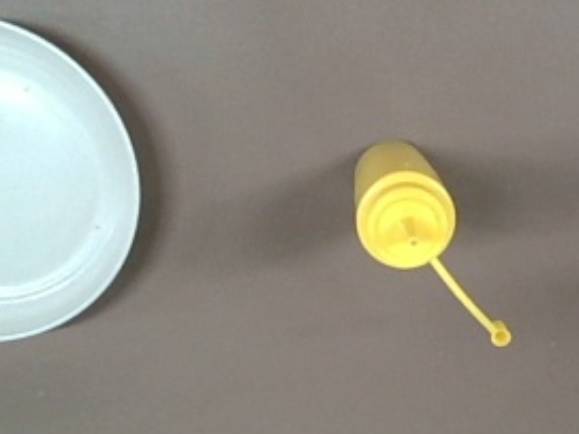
- Would the spot at pixel <80, 394> be more than 40 inches from the camera in this shot? (yes/no)
- No
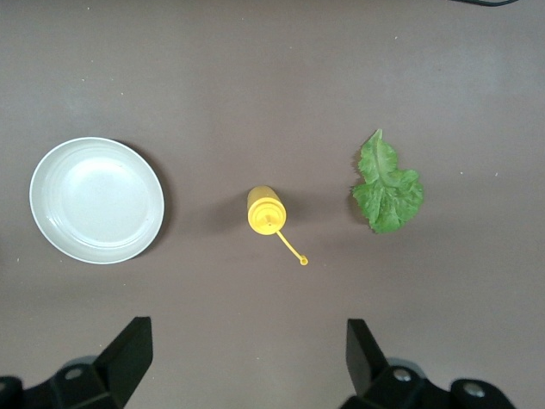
- Would the spot at pixel <162, 150> be more than 48 inches from the camera in this shot? (yes/no)
- No
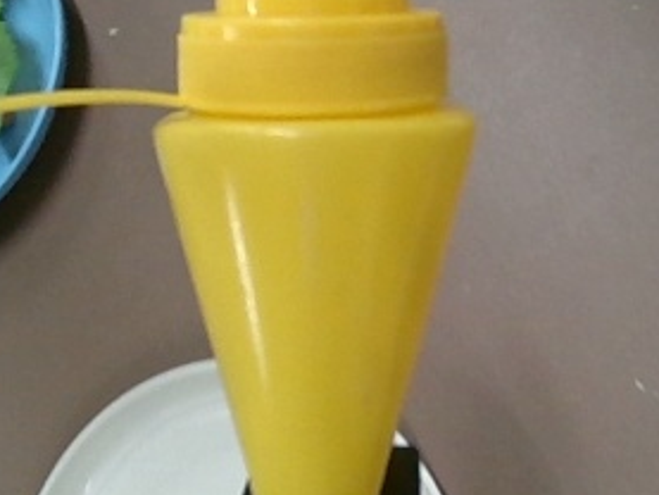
- Would the spot at pixel <472, 351> be more than 7 inches from the camera in this shot? (yes/no)
- Yes
